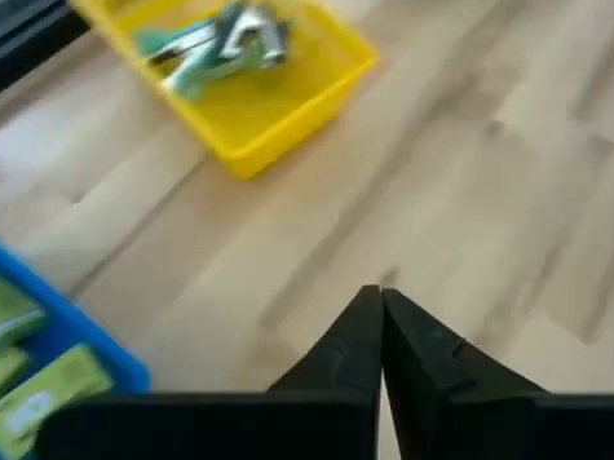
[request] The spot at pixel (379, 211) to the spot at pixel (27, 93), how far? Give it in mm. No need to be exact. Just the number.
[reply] 271
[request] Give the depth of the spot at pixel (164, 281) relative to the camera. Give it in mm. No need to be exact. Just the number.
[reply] 278
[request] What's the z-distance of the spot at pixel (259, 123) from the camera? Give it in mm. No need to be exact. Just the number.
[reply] 320
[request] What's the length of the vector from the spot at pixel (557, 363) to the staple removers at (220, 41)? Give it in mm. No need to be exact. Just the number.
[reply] 326
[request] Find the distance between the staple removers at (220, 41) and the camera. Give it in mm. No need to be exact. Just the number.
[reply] 309
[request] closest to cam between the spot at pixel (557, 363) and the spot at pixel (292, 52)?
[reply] spot at pixel (557, 363)
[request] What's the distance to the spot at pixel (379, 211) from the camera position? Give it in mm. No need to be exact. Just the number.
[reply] 302
